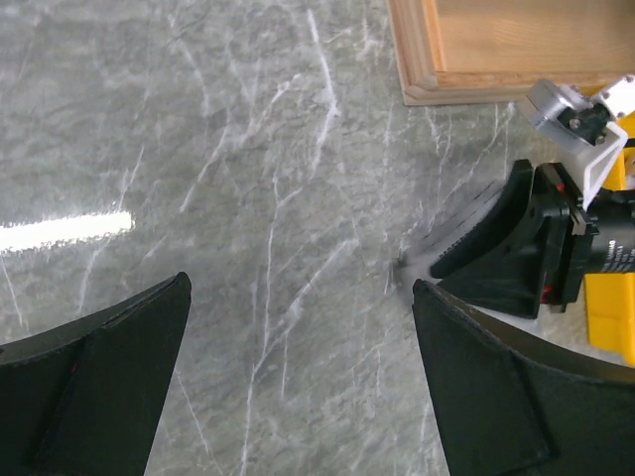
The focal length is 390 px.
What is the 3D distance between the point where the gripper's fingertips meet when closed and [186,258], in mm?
191

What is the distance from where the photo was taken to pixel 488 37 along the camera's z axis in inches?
18.58

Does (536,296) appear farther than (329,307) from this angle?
No

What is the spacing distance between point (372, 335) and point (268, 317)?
113 mm

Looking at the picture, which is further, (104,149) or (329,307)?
(329,307)

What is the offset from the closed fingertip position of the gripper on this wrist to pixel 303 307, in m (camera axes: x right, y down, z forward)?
(-0.006, 0.044, 0.208)

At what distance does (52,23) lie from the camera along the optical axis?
0.903 feet

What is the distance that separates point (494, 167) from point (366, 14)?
0.770ft

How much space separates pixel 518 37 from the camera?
497mm

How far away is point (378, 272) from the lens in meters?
0.396

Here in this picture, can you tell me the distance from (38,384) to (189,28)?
1.065ft

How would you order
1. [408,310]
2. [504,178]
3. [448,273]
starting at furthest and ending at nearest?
[504,178], [408,310], [448,273]

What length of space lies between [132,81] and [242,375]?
0.830 ft

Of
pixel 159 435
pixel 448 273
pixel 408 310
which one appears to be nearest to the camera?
pixel 159 435

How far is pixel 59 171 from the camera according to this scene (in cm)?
27.5

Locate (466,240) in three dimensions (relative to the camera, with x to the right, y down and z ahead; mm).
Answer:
(125, 0, 322)

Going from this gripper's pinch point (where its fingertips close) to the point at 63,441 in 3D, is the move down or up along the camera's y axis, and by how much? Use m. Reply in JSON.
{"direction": "down", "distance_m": 0.022}

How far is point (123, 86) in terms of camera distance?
0.968ft

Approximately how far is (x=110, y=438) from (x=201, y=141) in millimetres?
266

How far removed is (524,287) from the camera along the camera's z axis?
0.283 metres

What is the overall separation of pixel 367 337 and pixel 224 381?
0.474ft

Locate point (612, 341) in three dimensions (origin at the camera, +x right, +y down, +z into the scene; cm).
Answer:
(40.2, 13.7, 52.1)

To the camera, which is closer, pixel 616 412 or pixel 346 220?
pixel 616 412

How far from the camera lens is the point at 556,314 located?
526 mm

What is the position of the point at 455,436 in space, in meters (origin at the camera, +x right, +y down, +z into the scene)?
(0.037, 0.052, 0.102)

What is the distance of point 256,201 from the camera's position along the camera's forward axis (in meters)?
0.340

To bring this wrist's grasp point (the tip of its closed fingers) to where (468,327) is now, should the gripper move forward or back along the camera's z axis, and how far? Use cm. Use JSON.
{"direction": "back", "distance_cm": 5.5}
